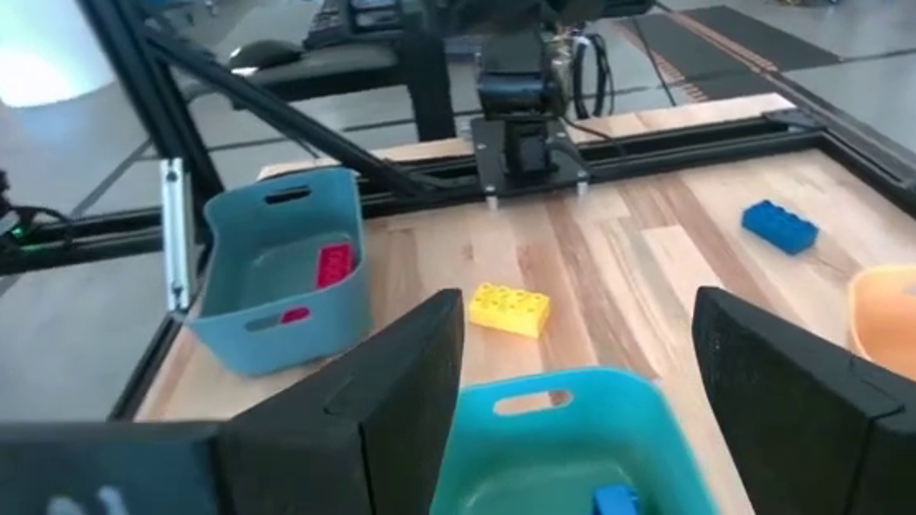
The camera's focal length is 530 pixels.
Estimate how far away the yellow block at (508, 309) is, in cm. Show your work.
True span: about 3.5 cm
Edges: (504, 329), (514, 289)
Apparent span = sqrt((514 - 504)^2 + (329 - 289)^2) = 41 px
Distance = focal length * true span / apparent span = 530 * 3.5 / 41 = 45.2 cm
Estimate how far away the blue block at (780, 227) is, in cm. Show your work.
True span: about 6.7 cm
Edges: (747, 210), (811, 244)
Apparent span = sqrt((811 - 747)^2 + (244 - 210)^2) = 72 px
Distance = focal length * true span / apparent span = 530 * 6.7 / 72 = 49.3 cm
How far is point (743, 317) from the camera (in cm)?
8.9
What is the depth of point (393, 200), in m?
0.613
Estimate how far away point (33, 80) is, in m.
3.350
